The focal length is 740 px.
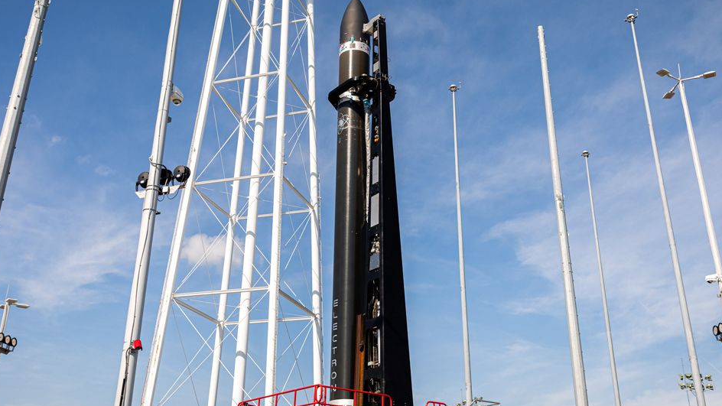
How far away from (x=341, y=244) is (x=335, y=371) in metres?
3.86

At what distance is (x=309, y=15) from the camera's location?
1127 inches

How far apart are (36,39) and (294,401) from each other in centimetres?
1041

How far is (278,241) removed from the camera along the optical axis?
2209 centimetres

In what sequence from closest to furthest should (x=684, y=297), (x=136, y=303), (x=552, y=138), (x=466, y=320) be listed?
(x=136, y=303) → (x=552, y=138) → (x=684, y=297) → (x=466, y=320)

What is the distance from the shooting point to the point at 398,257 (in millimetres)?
21332

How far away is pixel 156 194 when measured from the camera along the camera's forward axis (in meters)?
13.5

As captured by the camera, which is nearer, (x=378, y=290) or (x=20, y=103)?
(x=20, y=103)

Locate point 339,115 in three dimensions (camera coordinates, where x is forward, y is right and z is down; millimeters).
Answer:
(23930, -687, -2861)

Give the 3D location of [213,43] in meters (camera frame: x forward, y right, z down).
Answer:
(25.47, -5.14, -5.55)

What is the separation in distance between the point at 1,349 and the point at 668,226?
23.7m

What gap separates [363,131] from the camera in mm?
23520

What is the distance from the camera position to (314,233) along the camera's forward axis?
25.5 meters

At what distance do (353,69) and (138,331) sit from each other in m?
14.3

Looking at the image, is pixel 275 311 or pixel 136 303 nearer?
pixel 136 303

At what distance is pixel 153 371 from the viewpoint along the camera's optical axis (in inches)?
820

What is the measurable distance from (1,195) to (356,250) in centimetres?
1070

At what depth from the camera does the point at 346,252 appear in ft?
71.6

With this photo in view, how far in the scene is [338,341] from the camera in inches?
810

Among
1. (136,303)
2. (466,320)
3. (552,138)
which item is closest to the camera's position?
(136,303)

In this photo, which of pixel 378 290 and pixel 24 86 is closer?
pixel 24 86

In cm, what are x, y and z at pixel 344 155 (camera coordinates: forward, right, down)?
(2320, -52, -149)

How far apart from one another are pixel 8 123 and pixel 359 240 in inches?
423
